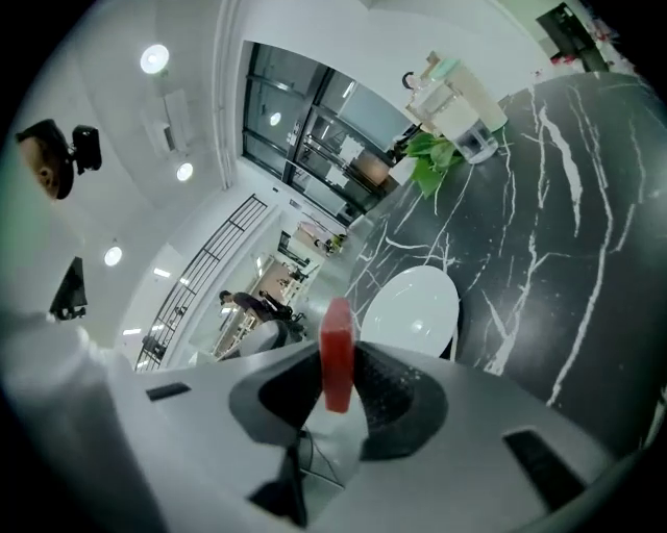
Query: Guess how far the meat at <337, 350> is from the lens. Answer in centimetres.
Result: It's roughly 8.1 cm from the lens.
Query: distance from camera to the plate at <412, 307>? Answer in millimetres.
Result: That's 193 mm.
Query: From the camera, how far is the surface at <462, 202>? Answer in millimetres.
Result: 217 mm from the camera.
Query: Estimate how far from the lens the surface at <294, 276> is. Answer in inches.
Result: Maybe 217.0 in.
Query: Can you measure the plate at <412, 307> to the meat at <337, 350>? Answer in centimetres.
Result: Somewhere around 14.9 cm.
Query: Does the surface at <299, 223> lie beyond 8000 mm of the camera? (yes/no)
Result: No
